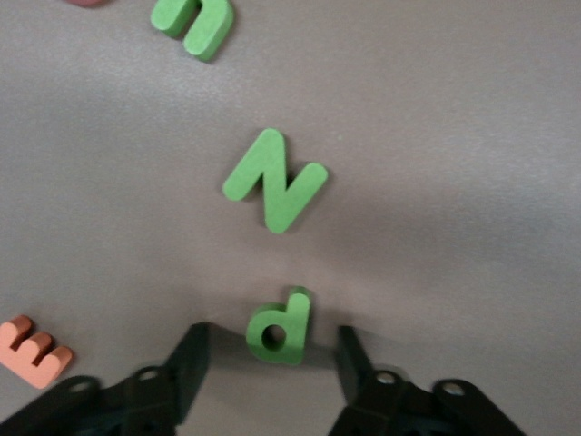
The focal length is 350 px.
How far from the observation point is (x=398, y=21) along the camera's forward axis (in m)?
0.126

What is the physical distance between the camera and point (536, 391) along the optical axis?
150 mm

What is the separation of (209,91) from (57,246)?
0.095 metres

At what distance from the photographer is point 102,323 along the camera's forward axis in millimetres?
158

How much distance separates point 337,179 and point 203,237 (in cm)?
6.0

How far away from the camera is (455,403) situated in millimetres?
98

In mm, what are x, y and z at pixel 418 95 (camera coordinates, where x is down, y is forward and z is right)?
(-47, 130, 46)

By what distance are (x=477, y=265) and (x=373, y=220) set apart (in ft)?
0.151

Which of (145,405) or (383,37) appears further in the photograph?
(383,37)

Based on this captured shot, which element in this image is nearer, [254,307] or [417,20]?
[417,20]

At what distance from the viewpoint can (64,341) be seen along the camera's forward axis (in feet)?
0.530

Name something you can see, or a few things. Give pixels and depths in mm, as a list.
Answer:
- green foam letter [279, 327]: 151 mm

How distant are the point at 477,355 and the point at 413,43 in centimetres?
12.8

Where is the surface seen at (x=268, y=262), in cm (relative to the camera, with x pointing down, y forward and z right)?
(1.7, 14.7, -1.0)

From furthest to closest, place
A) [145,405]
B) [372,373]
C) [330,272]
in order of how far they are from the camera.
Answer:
1. [330,272]
2. [372,373]
3. [145,405]

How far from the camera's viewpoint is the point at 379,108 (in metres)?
0.132

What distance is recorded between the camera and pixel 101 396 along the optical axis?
10.9cm

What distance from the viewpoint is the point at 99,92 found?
0.453 feet
